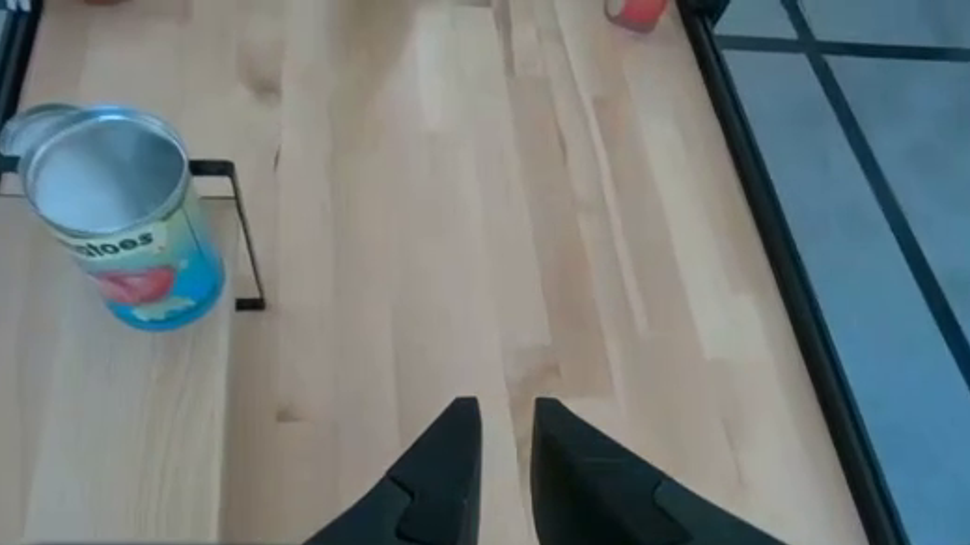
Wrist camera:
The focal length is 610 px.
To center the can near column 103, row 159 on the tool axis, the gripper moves sixteen centimetres left and three centimetres up.
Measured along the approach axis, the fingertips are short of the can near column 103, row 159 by eighteen centimetres.
